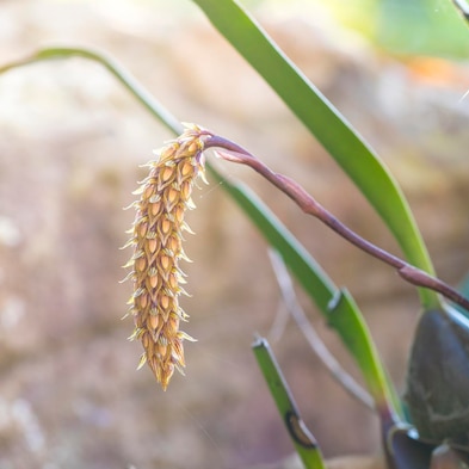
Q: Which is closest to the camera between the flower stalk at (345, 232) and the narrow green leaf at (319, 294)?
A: the flower stalk
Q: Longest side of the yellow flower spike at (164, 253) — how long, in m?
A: around 0.047 m
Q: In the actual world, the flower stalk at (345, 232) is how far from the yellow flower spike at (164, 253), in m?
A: around 0.042 m
